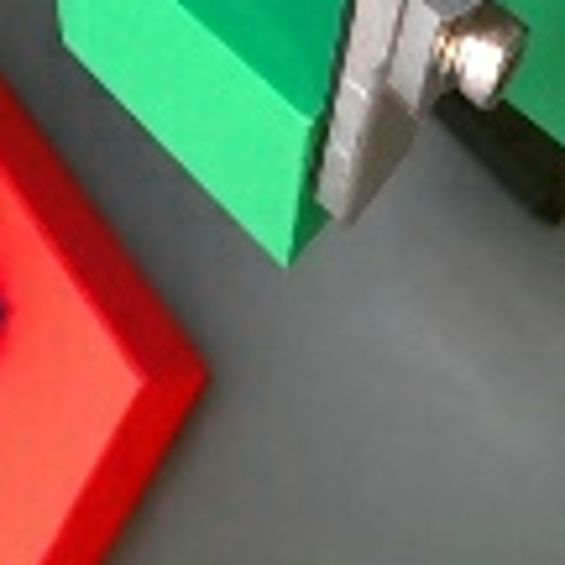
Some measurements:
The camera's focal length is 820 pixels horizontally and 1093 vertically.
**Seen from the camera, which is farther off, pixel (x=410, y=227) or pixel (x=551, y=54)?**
Pixel (x=410, y=227) is deeper.

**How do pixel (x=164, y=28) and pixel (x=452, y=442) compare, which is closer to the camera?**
Pixel (x=164, y=28) is closer to the camera.

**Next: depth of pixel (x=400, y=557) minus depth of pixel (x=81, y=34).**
Close to 14.9 cm.

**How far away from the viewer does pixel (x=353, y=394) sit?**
About 32.4 cm from the camera.

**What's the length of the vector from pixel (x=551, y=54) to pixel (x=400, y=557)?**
Best guess: 18.1 cm.

